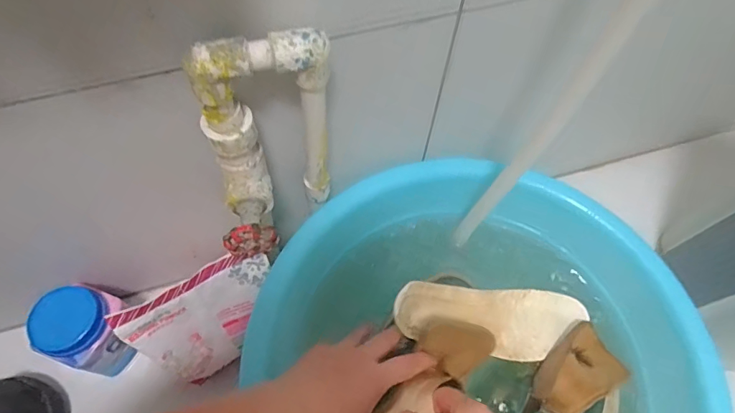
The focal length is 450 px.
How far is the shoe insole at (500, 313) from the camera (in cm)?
49.9
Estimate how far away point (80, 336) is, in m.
0.507
